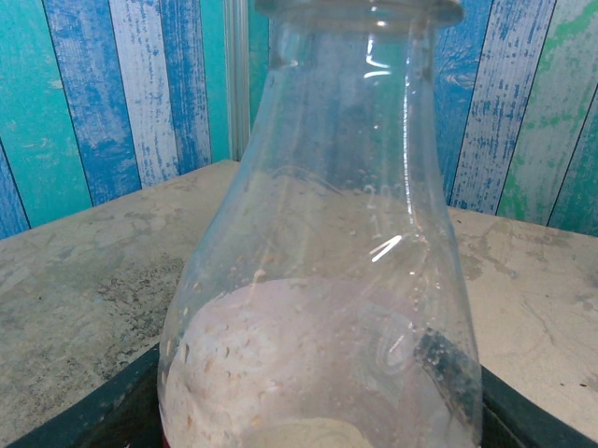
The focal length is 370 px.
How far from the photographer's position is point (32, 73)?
471 mm

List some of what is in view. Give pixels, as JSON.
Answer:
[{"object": "clear bottle", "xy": [327, 280]}]

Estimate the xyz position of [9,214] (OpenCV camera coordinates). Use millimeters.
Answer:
(-388, -14, 481)

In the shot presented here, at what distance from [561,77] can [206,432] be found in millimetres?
670

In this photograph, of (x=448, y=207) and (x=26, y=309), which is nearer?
(x=26, y=309)

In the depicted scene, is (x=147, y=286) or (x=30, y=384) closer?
(x=30, y=384)

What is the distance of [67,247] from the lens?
1.483 feet

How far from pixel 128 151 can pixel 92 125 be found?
7.4 cm

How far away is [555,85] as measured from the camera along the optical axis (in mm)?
541

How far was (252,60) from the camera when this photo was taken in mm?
773

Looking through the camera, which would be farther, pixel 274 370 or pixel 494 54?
pixel 494 54

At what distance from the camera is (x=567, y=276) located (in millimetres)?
435

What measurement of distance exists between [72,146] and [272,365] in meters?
0.588

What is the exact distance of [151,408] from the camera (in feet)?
0.235

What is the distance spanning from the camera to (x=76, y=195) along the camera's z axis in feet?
1.822

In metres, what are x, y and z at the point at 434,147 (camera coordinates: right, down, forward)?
(0.243, -0.139, 0.662)

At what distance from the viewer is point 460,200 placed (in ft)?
2.205

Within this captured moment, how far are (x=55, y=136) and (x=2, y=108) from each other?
0.225 feet
